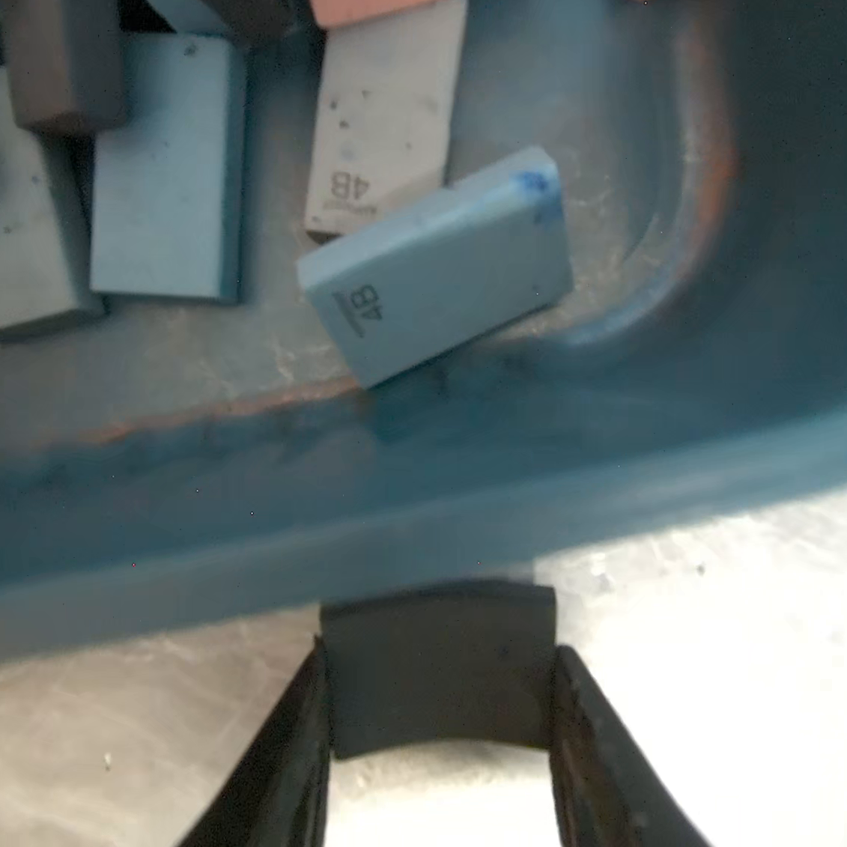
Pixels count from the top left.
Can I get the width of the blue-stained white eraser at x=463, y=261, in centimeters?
2.4
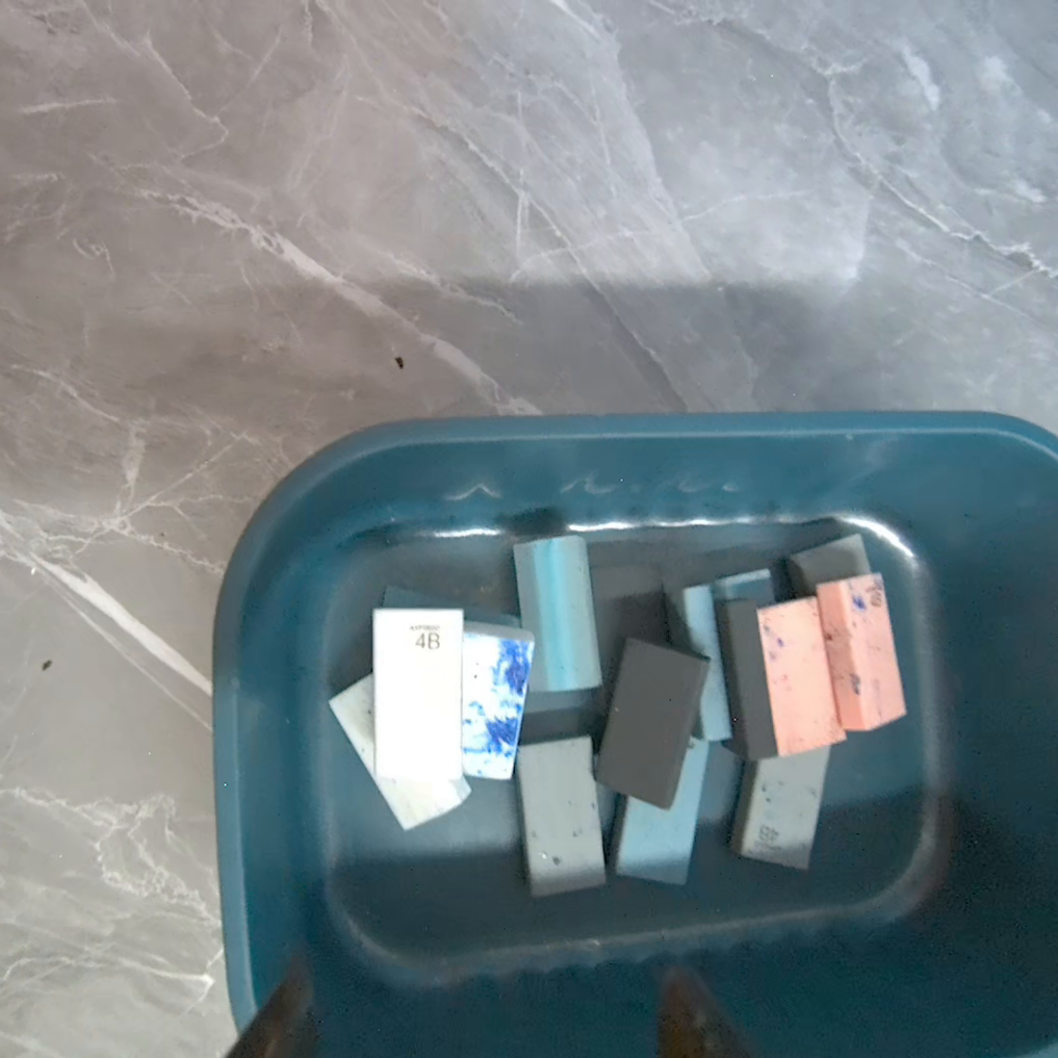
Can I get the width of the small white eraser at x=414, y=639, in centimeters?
2.4
